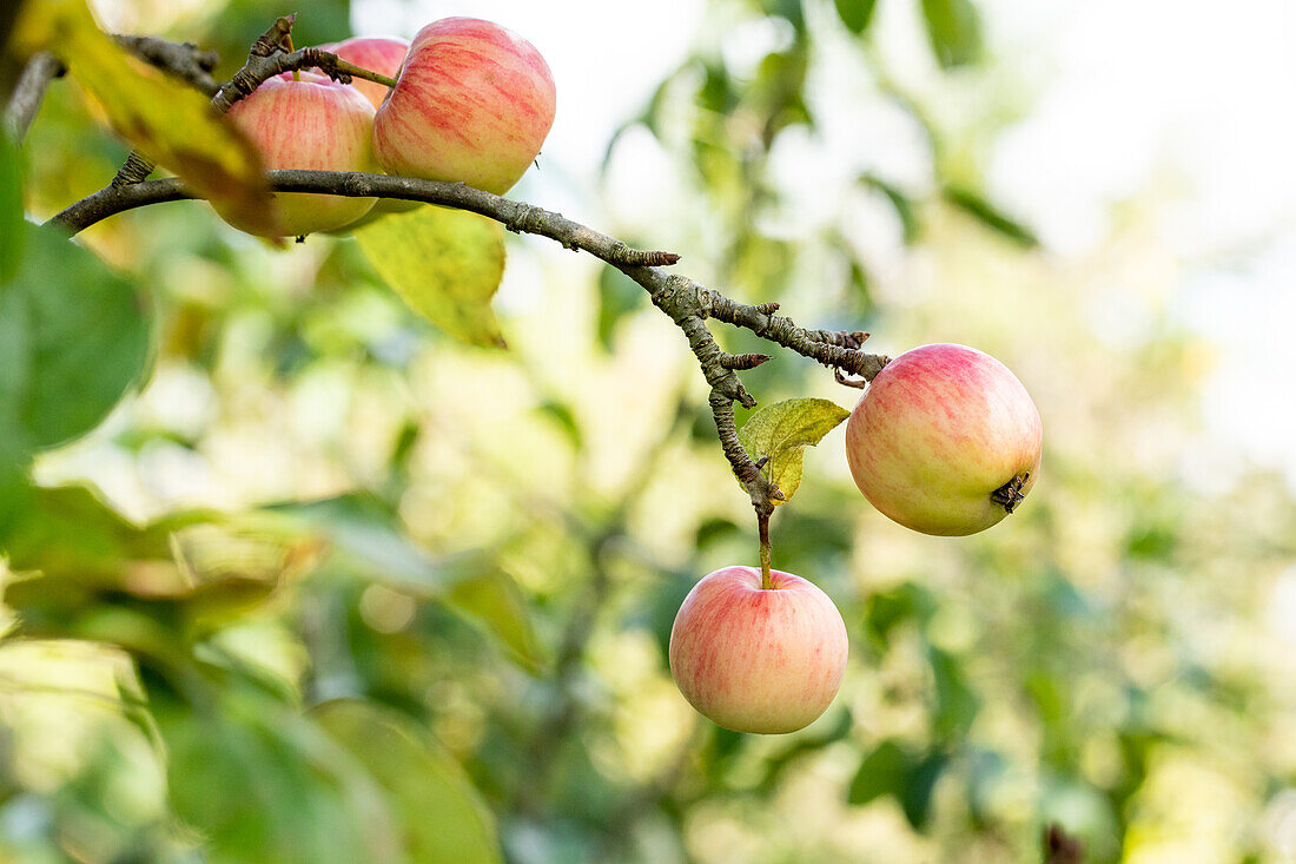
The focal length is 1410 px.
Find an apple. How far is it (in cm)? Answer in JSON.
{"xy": [945, 440], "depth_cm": 43.0}
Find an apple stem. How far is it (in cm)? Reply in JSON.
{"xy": [765, 545], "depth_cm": 46.1}
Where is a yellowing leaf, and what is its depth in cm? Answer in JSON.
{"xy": [442, 268], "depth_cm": 52.6}
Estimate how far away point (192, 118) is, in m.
0.348
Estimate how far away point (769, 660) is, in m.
0.442
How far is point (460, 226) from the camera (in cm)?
52.3
